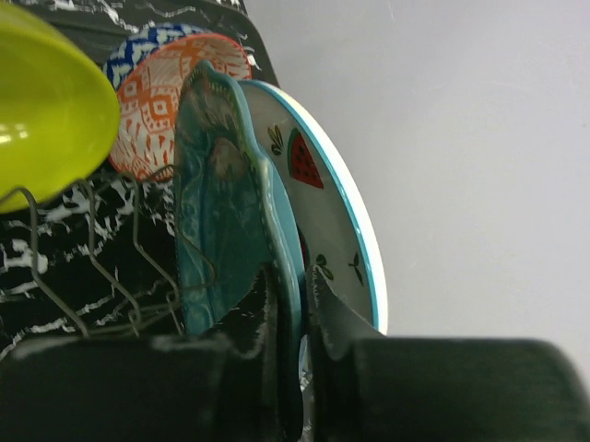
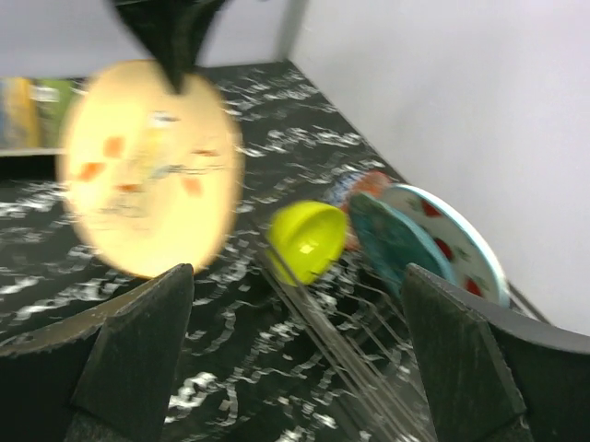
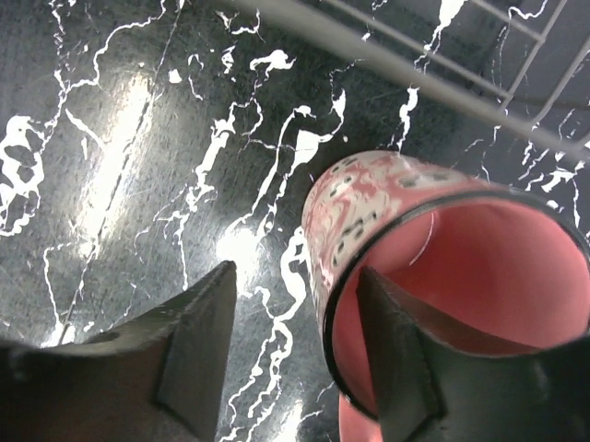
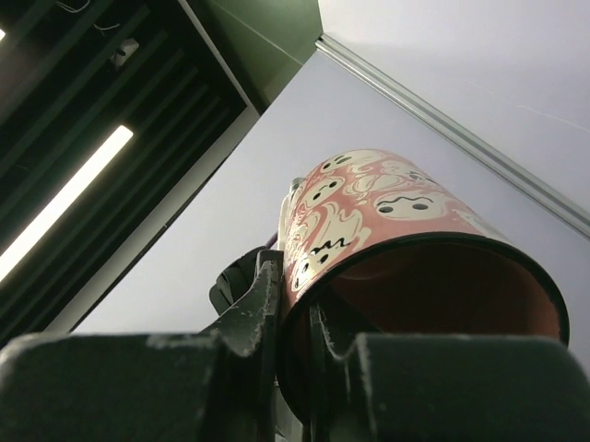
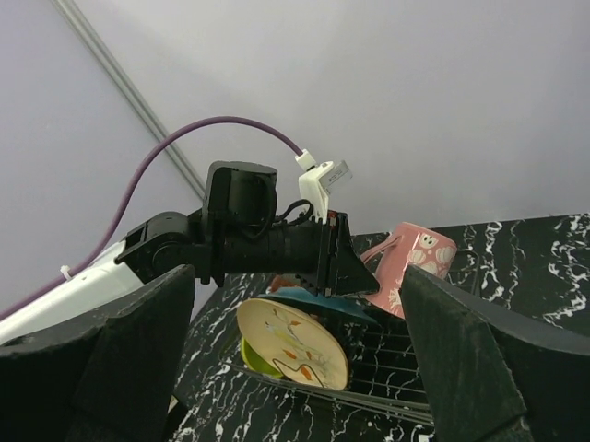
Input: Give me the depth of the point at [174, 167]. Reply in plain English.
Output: Roughly 1018mm.
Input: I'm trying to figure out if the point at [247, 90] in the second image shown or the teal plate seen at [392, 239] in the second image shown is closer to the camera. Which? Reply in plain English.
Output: Looks like the teal plate seen at [392, 239] in the second image shown.
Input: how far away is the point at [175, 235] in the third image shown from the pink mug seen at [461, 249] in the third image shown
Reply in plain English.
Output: Best guess: 162mm.
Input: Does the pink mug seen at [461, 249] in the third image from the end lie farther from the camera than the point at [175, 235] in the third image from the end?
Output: No.
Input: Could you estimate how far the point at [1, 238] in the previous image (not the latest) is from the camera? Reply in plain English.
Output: 2396mm from the camera.
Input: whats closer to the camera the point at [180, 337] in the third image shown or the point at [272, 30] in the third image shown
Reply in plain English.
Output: The point at [180, 337] in the third image shown, by the look of it.
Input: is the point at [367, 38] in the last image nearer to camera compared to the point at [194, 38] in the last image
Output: Yes.
